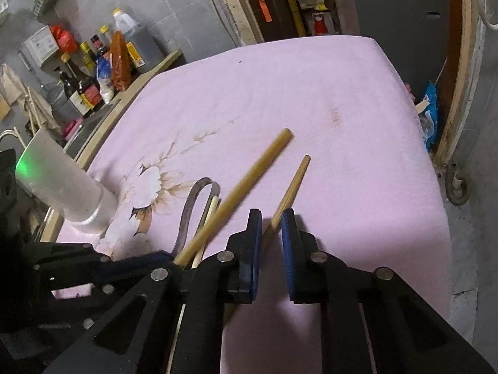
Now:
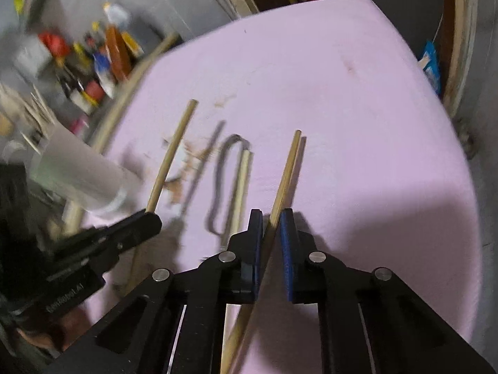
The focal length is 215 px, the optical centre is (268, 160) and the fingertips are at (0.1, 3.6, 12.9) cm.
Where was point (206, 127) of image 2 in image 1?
[182, 161]
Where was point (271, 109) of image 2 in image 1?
[247, 153]
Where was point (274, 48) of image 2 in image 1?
[265, 85]
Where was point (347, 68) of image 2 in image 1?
[332, 117]
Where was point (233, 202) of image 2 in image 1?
[195, 243]
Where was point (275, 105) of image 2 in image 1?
[251, 149]
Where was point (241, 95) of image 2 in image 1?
[222, 132]
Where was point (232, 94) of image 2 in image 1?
[213, 130]
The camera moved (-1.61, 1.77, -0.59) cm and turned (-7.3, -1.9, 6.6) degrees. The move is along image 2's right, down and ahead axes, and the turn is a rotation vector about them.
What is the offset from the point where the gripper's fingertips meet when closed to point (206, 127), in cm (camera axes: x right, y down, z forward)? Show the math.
Match in image 1: (182, 161)
Lens distortion: too large to triangulate
Depth by eye ≈ 20.7 cm
Right of the camera ≈ -6.1 cm
Down from the camera ≈ -3.3 cm
From the fingertips = (right, down, depth) − fingertips = (-6.1, -3.3, 20.7) − (0.1, 3.6, 12.9) = (-6.2, -6.9, 7.8) cm
Between the fingers? no
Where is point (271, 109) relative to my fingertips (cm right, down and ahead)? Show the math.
Match in image 1: (247, 153)
Lens distortion: small
Without the rotation = (247, 153) rotated by (7.3, 1.9, -6.6) degrees = (252, 128)
Parallax in x = 252 − 271 = -19 px
Pixels from centre = 252 − 268 = -16 px
Depth = (focal length × move right − pixels from centre × move ahead) ÷ parallax = (215 × (-1.61) − (-16) × (-0.59)) ÷ (-19) = (-346.15 − 9.44) ÷ (-19) = -355.59 ÷ (-19) = 18.7 cm
Right of the camera = (x − centre x) × depth ÷ focal length = (271 − 268) × 18.7 ÷ 215 = 0.3 cm
Down from the camera = (y − centre y) × depth ÷ focal length = (109 − 160) × 18.7 ÷ 215 = -4.4 cm
From the fingertips = (right, down, depth) − fingertips = (0.3, -4.4, 18.7) − (0.1, 3.6, 12.9) = (0.2, -8.0, 5.8) cm
Between the fingers? no
